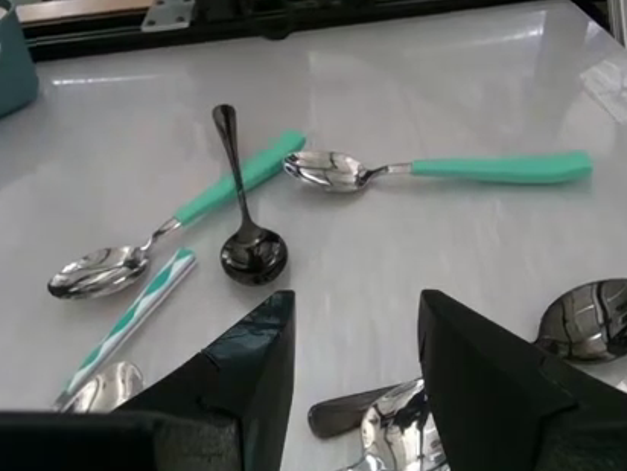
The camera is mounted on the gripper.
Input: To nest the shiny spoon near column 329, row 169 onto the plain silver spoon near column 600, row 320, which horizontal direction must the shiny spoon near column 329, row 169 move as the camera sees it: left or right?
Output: right
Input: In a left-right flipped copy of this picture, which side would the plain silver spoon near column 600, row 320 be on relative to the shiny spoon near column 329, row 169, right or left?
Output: left
